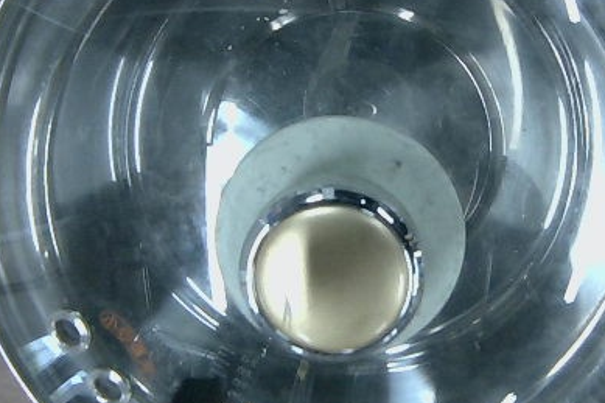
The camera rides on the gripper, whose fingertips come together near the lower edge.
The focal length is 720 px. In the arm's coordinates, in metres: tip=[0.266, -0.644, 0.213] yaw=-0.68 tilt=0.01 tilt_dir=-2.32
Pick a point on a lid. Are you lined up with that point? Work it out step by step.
Lid: pixel (341, 126)
Spot straight below the gripper: (428, 324)
Offset right in the picture ~ -0.023 m
Offset up in the picture ~ 0.054 m
Picture right, in the arm's axes = (cos(yaw), sin(yaw)) = (cos(-0.68), sin(-0.68)) = (0.778, -0.629)
Picture up, in the arm's axes = (-sin(yaw), cos(yaw)) = (0.629, 0.778)
Move = offset right * picture right + offset up * picture up = -0.023 * (0.778, -0.629) + 0.054 * (0.629, 0.778) = (0.016, 0.056) m
Goal = tip + move = (0.266, -0.644) + (0.016, 0.056) = (0.282, -0.588) m
Length of the move = sqrt(0.016**2 + 0.056**2) = 0.058 m
Lined up (within 0.02 m)? 0.058 >= 0.02, so no
